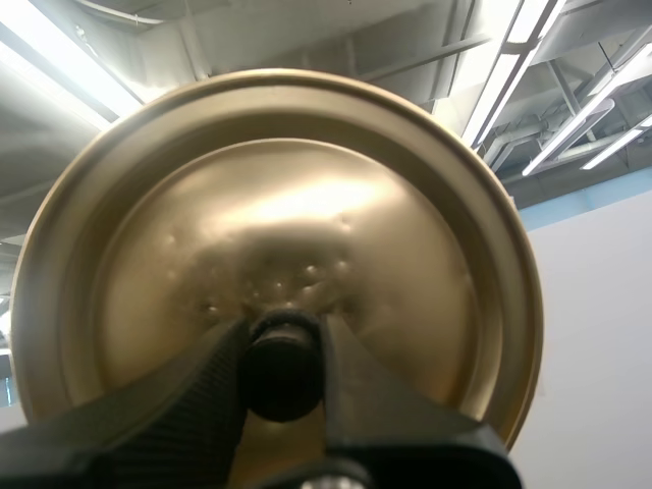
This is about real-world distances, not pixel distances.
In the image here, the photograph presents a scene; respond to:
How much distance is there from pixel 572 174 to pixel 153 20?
14.524 feet

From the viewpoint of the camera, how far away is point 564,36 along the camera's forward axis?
242.7cm

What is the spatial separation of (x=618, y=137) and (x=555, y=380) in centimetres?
448.2

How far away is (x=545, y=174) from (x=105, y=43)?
442.9 centimetres

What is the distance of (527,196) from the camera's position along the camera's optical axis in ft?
14.863

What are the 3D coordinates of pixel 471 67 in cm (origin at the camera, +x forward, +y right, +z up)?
(268.5, 94.1, 119.9)

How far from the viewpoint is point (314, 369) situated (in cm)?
11.1

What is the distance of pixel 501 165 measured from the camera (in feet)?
15.090

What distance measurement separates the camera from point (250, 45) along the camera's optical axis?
2.195m

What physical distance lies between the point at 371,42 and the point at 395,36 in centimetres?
15.0

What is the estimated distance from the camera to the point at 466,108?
10.690 ft

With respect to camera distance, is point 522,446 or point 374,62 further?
point 374,62

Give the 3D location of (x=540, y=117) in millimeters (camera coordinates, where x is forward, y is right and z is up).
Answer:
(3922, 2068, 1255)

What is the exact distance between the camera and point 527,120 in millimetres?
3940

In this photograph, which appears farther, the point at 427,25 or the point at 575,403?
the point at 427,25

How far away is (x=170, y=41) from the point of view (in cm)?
208.7

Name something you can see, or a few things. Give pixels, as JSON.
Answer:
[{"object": "lid", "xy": [284, 203]}]

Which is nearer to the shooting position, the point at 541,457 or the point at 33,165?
the point at 541,457
